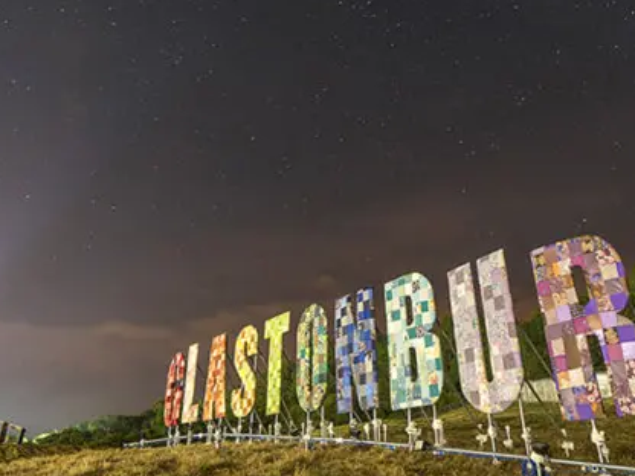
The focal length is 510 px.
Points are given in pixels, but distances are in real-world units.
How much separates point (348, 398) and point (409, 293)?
4279mm

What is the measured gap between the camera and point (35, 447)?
34126 mm

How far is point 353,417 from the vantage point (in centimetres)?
1652

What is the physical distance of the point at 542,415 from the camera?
96.2 feet

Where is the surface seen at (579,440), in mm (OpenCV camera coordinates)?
(8826, 6814, 16674)

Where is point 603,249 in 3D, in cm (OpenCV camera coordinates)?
(642, 27, 1112)

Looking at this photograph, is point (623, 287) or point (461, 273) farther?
point (461, 273)

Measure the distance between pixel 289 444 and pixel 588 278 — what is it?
12.0m

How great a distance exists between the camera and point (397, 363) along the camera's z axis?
1474cm

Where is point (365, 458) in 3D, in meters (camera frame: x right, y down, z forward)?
(1.27, 5.66, 13.00)

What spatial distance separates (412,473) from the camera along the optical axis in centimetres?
1102

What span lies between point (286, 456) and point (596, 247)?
30.1ft

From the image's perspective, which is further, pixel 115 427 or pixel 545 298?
pixel 115 427

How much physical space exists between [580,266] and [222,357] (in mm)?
15901

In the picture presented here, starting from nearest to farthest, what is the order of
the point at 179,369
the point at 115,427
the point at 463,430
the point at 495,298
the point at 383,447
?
1. the point at 495,298
2. the point at 383,447
3. the point at 463,430
4. the point at 179,369
5. the point at 115,427

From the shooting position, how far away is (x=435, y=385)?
1363cm

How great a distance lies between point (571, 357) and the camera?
431 inches

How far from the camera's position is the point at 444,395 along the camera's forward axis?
49390mm

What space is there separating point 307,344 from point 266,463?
6.97 meters

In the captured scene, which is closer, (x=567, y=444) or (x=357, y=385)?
(x=567, y=444)

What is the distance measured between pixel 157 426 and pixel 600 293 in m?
60.6

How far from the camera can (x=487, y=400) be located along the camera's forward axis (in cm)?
1204

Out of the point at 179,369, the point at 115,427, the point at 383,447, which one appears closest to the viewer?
the point at 383,447
